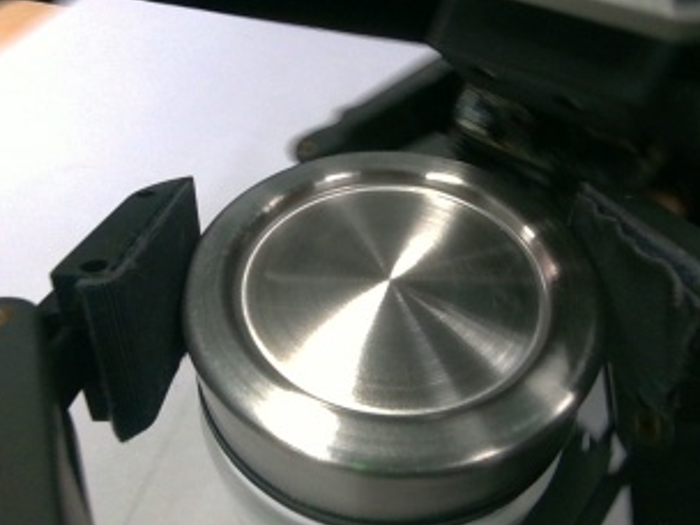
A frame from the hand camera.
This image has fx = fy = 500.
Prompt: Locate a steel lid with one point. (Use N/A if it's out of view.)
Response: 387,328

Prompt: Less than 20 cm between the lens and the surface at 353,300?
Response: yes

